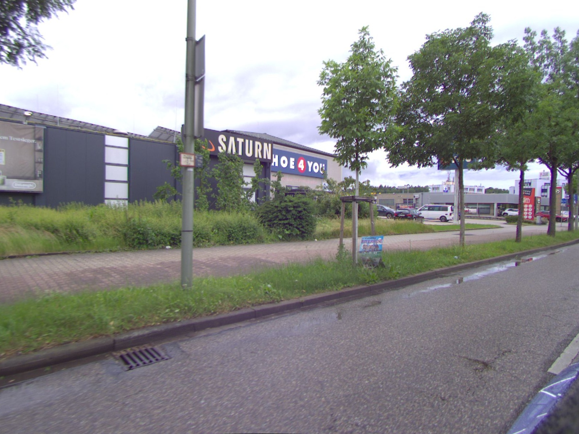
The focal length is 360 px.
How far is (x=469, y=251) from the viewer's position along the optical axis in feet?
40.0

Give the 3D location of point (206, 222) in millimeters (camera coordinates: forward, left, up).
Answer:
(12399, 2922, -200)

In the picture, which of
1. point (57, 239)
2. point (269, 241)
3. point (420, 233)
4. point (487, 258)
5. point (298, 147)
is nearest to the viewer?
point (57, 239)

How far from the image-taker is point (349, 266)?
25.2ft

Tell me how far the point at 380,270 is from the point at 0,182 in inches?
700

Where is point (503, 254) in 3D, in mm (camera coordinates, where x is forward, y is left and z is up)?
(13240, -7476, -1271)

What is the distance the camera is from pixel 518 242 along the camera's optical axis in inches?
663

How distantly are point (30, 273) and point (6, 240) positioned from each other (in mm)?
2792

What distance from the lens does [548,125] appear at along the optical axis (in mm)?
15521

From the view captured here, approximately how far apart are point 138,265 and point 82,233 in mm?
3081

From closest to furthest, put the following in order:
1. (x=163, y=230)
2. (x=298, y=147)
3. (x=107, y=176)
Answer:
1. (x=163, y=230)
2. (x=107, y=176)
3. (x=298, y=147)

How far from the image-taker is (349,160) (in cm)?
858

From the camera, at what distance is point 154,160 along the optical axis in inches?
862

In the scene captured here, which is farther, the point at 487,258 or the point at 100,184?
the point at 100,184

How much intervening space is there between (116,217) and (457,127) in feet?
36.2

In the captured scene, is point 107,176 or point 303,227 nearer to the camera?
point 303,227

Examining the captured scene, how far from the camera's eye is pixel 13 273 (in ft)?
21.9

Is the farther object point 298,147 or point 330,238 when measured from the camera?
point 298,147

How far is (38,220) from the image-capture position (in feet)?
33.8

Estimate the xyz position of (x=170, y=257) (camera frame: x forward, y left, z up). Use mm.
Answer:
(9238, 3112, -1033)

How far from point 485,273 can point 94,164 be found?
19.2 m

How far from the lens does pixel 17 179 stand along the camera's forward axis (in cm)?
1651

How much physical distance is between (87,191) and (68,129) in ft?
10.8
